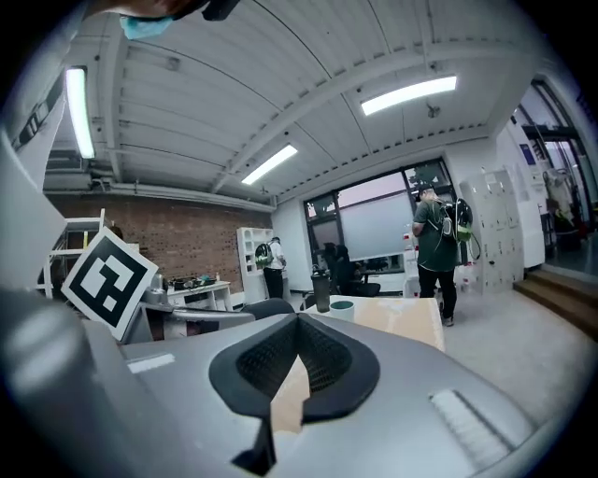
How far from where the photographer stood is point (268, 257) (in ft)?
8.850

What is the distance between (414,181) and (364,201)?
116.2cm

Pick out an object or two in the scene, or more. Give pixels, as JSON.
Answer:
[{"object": "cup", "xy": [340, 308]}]

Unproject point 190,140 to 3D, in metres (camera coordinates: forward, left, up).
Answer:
(1.502, 1.598, 1.513)

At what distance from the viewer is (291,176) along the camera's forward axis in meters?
3.159

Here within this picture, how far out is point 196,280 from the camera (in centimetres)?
214.7

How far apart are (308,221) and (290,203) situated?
0.737 m

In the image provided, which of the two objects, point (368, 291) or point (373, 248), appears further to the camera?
point (373, 248)

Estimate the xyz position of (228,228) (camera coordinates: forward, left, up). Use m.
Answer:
(3.280, 1.741, 0.371)

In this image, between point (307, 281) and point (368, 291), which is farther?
point (307, 281)

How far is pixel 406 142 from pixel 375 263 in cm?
264.6

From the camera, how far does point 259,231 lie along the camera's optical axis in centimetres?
365.6

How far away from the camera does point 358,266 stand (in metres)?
3.213

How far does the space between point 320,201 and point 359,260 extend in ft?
6.057

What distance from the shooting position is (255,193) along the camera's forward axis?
372.8cm

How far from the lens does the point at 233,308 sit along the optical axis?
2937 millimetres

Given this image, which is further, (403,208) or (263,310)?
(403,208)

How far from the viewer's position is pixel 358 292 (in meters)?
1.843
